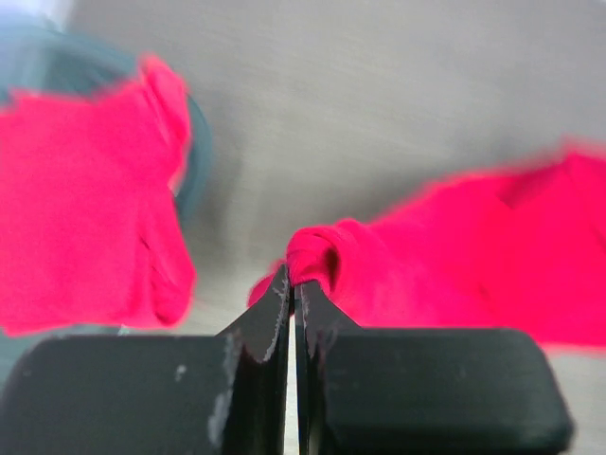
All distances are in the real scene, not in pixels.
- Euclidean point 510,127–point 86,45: 48.6 centimeters.
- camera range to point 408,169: 44.8 centimeters.
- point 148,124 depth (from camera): 33.2 centimeters.
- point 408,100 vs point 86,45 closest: Point 86,45.
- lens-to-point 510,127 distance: 47.0 centimeters.
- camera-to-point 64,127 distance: 36.6 centimeters.
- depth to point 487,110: 46.7 centimeters.
